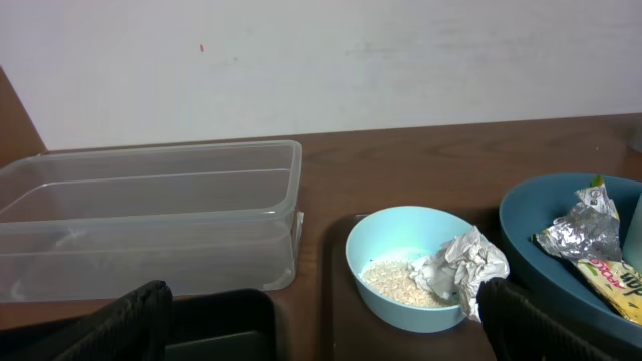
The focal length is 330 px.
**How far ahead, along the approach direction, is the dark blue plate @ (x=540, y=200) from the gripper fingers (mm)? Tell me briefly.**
Still 240 mm.

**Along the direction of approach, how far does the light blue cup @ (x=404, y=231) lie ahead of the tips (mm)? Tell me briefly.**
206 mm along the approach axis.

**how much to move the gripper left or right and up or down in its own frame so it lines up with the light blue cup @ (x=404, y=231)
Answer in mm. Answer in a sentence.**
To line the gripper up with the light blue cup @ (x=404, y=231) in its own frame, it should move 84 mm right and 120 mm down.

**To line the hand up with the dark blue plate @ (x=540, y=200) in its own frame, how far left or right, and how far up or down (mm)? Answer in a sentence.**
It's 239 mm right and 102 mm down in the gripper's frame.

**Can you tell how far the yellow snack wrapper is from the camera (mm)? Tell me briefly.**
270 mm.

